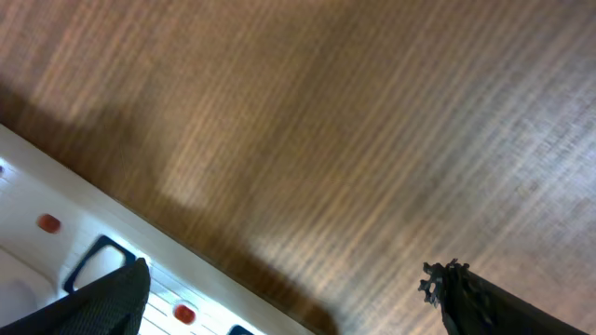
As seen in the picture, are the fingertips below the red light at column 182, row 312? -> No.
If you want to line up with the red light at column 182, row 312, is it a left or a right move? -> Left.
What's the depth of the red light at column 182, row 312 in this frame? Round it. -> Approx. 10 cm.
